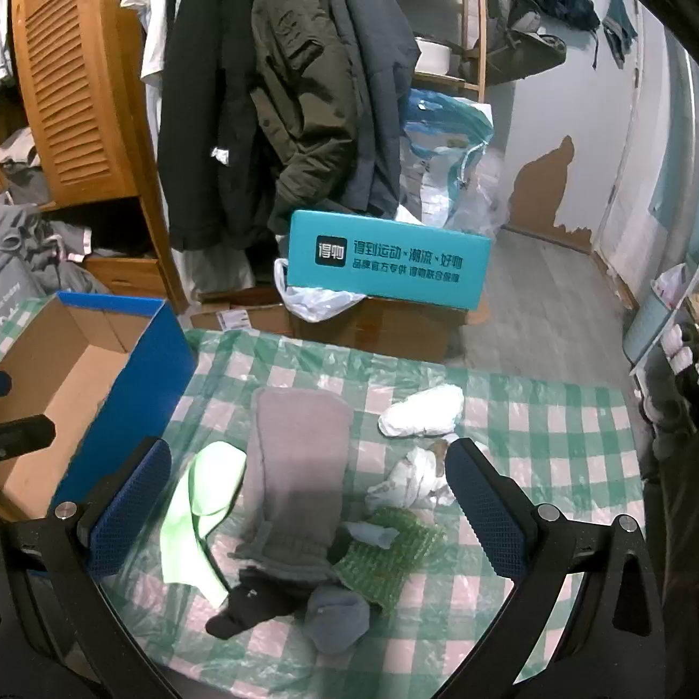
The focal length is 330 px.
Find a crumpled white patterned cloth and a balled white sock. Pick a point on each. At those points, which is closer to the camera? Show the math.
Crumpled white patterned cloth: pixel (416, 476), depth ≈ 27.8 cm
Balled white sock: pixel (425, 414), depth ≈ 32.0 cm
Compare the depths: 27.8 < 32.0
Closer: crumpled white patterned cloth
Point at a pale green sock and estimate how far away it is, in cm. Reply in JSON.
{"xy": [196, 516], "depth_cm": 26.4}
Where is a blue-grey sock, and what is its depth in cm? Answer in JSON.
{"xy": [339, 619], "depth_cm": 19.3}
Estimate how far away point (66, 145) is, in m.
0.588
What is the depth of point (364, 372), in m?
0.385
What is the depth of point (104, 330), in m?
0.404
